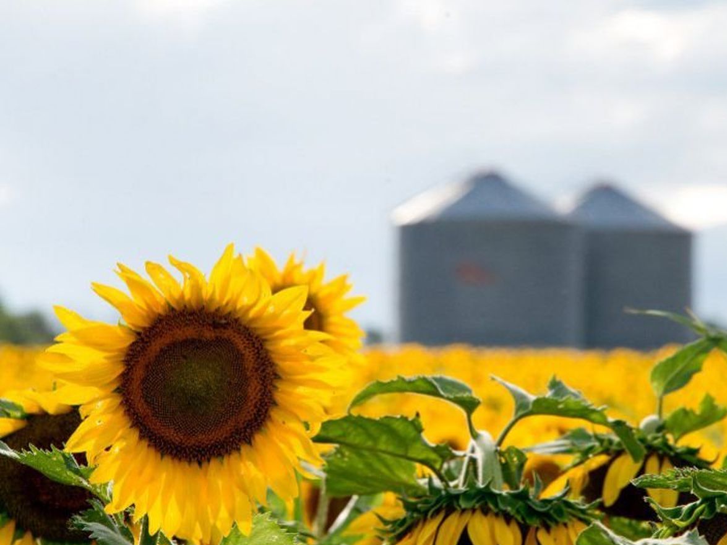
width of the sunflower located at column 196, row 393 (metres) ... 0.26
depth of the sunflower located at column 196, row 393 (metres) ... 2.00
